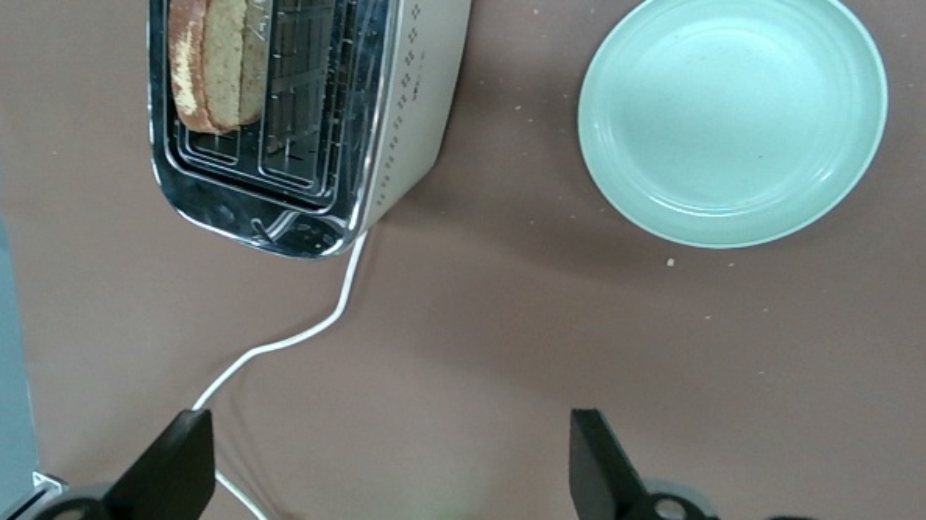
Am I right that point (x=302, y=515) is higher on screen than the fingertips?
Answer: No
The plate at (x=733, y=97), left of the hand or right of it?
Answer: Right
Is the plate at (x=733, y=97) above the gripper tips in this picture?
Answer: Yes
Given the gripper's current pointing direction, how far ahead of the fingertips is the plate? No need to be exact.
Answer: ~28 cm
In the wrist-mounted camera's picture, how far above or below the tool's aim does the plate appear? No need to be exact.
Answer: Up by 11 cm
